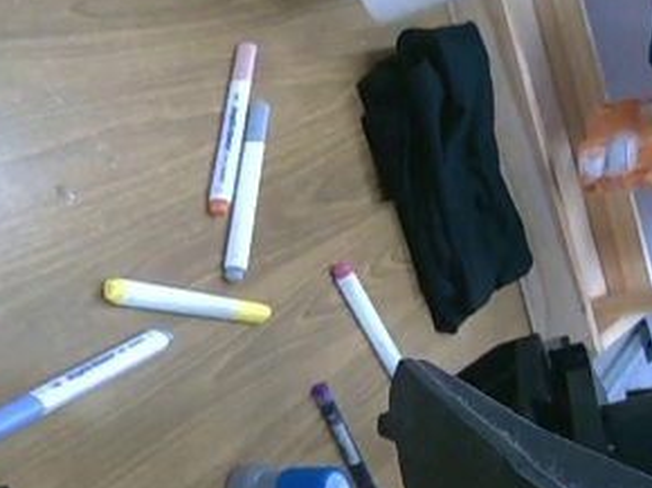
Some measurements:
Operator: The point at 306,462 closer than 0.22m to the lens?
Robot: no
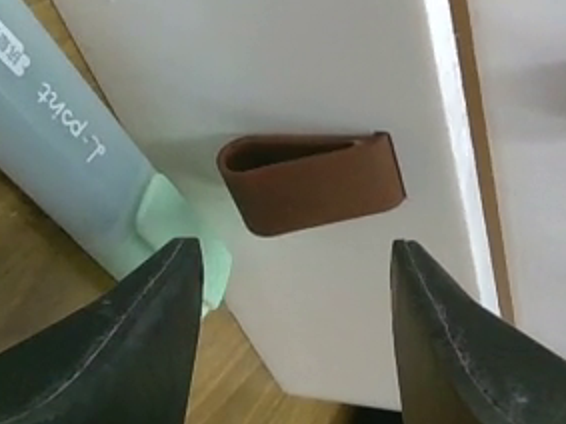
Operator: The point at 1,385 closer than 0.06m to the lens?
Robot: no
